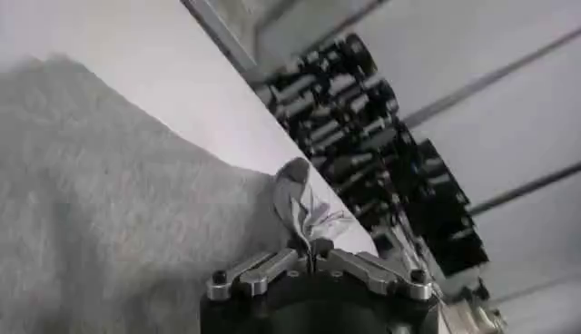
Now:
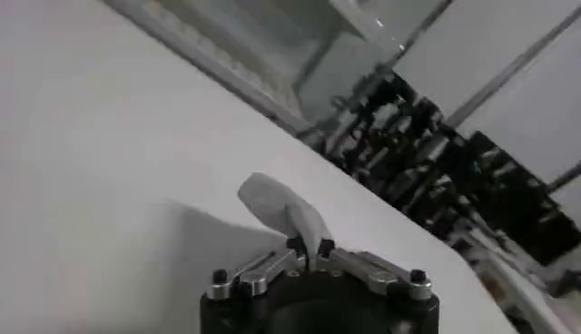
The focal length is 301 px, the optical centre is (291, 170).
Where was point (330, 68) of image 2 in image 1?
[300, 21]
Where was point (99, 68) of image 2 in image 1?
out of view
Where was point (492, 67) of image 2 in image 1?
[457, 79]
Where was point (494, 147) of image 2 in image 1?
[437, 157]
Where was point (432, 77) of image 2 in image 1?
[400, 71]
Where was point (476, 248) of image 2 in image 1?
[395, 247]
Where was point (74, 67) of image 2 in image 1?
out of view
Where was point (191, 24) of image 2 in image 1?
out of view
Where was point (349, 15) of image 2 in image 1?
out of view
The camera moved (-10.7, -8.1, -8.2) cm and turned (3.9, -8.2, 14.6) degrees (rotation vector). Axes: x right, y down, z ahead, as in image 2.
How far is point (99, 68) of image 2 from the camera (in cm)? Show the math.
Same point in image 1: out of view, so can't triangulate
Depth ≈ 33.5 cm
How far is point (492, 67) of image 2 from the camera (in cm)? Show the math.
Same point in image 1: (457, 79)
Lens distortion: small
Without the rotation = (457, 79) rotated by (-3.9, 8.2, -14.6) degrees = (484, 47)
Shift in y = 47 − 67 = -20 px
Pixels from centre = 47 − 170 = -123 px
Depth = (focal length × move down − pixels from centre × move ahead) / shift = (301 × (-8.1) − (-123) × (-8.2)) / (-20) = (-2438.1 − 1008.6) / (-20) = -3446.7 / (-20) = 172.3 cm
